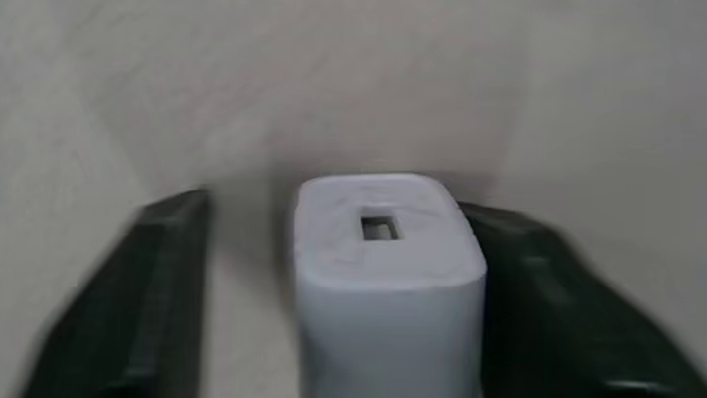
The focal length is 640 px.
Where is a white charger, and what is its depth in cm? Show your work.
Location: (388, 305)
Edges: (298, 348), (480, 348)
Span in the image = 480 − 298 = 182 px
Physical span ≈ 2.3 cm
Depth = focal length × physical span ÷ span in the image = 640 × 2.3 ÷ 182 = 8.1 cm
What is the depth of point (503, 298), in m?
0.079
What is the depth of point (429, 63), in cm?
10.0
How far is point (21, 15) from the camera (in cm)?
10.1
